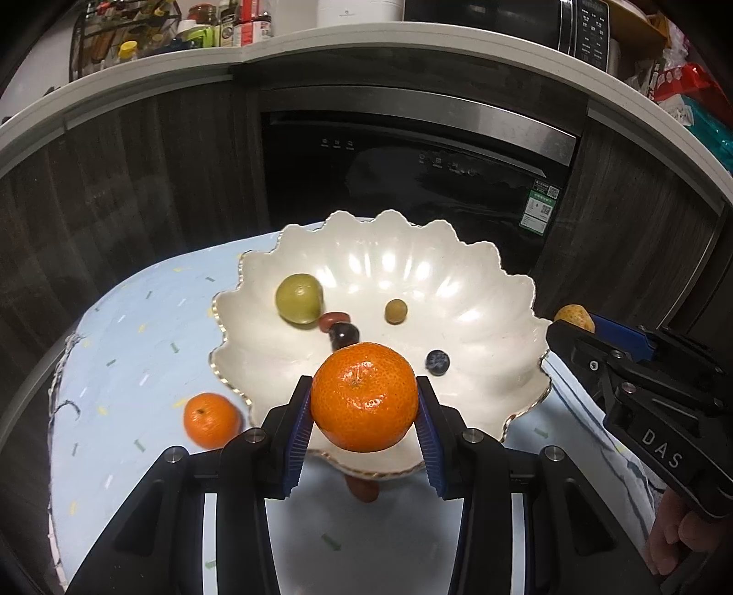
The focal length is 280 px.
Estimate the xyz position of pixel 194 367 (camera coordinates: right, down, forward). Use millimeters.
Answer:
(-161, 55, 236)

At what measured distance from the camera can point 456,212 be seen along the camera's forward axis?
43.1cm

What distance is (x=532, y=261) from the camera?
1.335ft

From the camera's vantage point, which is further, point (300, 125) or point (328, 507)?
point (300, 125)

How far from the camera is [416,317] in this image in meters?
0.287

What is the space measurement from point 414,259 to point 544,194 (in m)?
0.244

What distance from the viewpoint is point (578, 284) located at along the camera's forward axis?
1.235ft

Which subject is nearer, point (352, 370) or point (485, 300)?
point (352, 370)

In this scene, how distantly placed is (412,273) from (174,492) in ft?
0.991

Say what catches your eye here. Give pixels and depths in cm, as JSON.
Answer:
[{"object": "round orange mandarin", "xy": [365, 396], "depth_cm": 9.4}, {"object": "white scalloped ceramic bowl", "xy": [458, 293], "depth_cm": 29.5}]

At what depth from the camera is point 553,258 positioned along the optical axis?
381mm

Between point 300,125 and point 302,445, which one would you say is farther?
point 300,125

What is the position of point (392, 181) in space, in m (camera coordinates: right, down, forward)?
(0.057, -0.229, 0.452)

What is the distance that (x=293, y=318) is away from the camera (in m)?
0.257

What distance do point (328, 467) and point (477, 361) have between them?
160mm

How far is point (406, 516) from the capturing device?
0.516 ft

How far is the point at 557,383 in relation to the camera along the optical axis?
22.7 centimetres

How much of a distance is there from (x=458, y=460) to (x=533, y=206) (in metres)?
0.421
